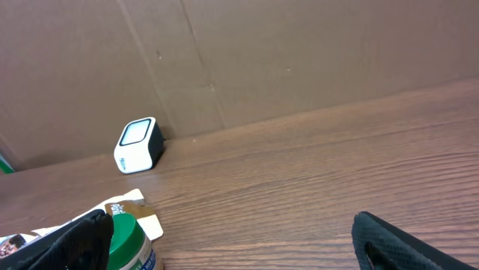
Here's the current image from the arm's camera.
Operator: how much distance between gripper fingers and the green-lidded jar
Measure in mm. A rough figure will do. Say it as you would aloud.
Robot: two hundred fourteen millimetres
